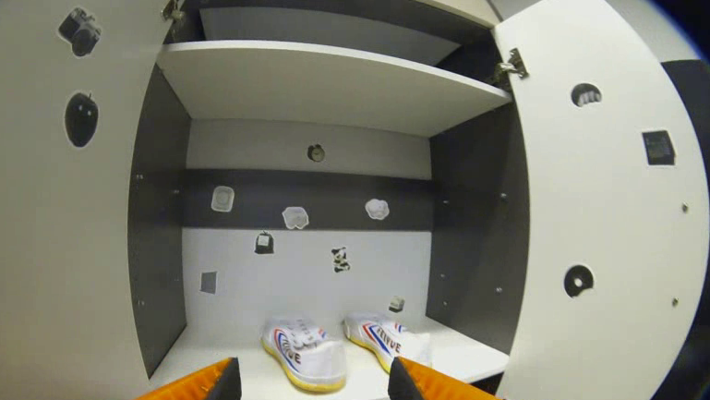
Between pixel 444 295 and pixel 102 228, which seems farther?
pixel 444 295

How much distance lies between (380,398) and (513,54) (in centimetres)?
56.4

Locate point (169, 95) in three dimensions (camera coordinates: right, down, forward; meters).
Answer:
(-0.252, -0.179, 0.335)

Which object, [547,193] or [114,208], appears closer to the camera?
[114,208]

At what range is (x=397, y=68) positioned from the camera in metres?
0.350

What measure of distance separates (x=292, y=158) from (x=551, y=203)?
16.73 inches

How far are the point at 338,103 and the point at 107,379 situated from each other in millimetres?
497

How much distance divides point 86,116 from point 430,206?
578 millimetres

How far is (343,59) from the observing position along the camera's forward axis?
33.2 cm

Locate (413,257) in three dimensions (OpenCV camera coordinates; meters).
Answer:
(0.119, 0.128, 0.575)

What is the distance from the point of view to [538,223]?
33.3 cm

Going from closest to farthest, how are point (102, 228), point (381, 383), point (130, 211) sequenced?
point (102, 228) < point (130, 211) < point (381, 383)

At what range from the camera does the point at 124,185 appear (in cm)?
19.5

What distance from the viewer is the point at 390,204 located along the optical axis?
0.569 meters

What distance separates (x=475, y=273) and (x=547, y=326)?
0.184 m

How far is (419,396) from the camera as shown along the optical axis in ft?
0.321

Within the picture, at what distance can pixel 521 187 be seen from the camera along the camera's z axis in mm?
373

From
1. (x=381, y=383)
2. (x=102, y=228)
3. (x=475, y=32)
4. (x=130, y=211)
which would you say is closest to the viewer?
(x=102, y=228)

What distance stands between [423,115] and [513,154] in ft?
0.596

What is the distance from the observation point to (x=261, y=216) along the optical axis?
491mm

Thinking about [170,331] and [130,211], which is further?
[170,331]

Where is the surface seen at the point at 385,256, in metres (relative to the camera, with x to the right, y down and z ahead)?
(0.060, 0.122, 0.557)

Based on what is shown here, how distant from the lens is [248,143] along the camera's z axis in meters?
0.500
